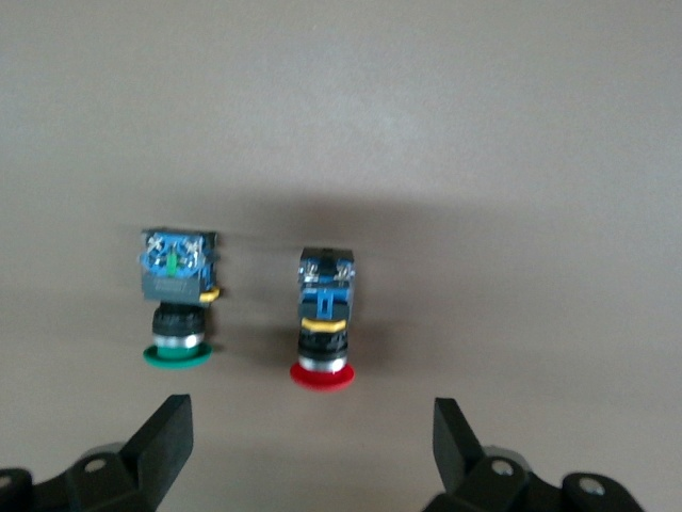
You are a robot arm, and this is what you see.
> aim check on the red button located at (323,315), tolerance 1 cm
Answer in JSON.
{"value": false}
